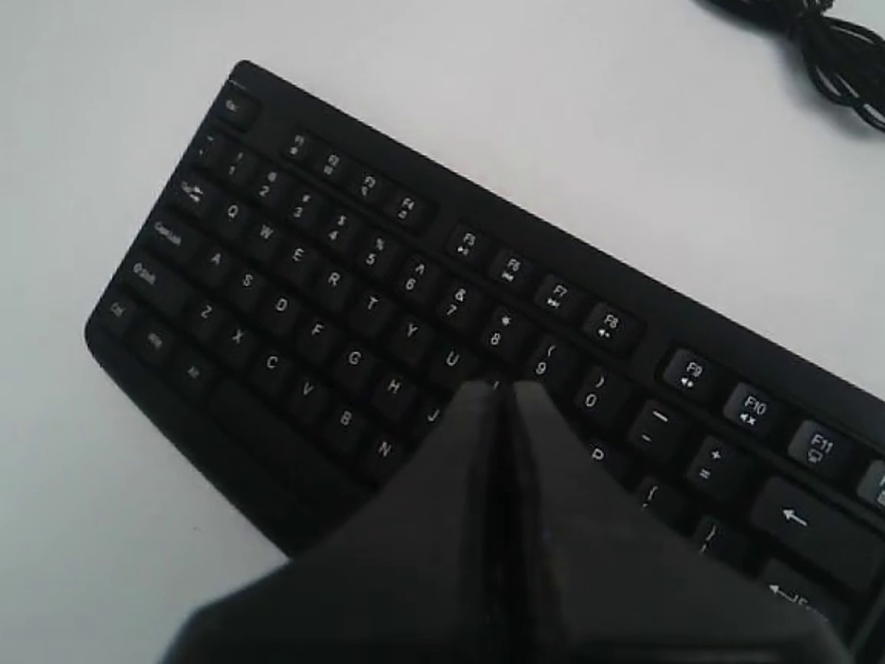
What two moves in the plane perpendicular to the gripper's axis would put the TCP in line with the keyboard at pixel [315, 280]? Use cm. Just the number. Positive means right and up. (-6.5, -3.1)
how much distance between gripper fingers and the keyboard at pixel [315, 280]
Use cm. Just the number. 17.8
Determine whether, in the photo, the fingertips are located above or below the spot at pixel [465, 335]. below
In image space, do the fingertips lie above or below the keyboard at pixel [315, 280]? below
